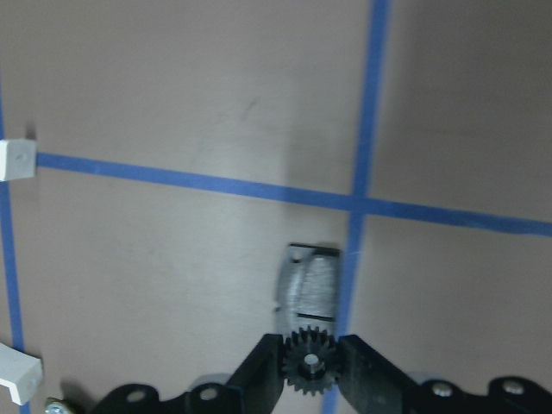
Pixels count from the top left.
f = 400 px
Could you estimate how far pixel (364, 196) is from the camera in cm? No need to be exact. Reply in plain English.

It's roughly 24 centimetres from the lens.

Depth-wise, pixel (313, 340) or pixel (139, 307): which comes first? Reply in plain English.

It's pixel (313, 340).

What's the spatial distance between pixel (98, 244) and pixel (364, 196) in cm? No need to be exact. Reply in plain English.

That's roughly 18 centimetres.

What distance separates pixel (279, 162) from the camera in cm? No need to be exact. Reply in plain English.

Its depth is about 24 centimetres.

Are the camera and pixel (417, 188) less than 40 centimetres apart?

Yes.

Estimate the distance between the camera and pixel (98, 244). In cm, please. No need to be exact. Reply in plain English.

It's 28 centimetres away.

What depth does the camera see pixel (177, 96) at in cm? No need to be exact. Reply in plain English.

It's about 24 centimetres away.

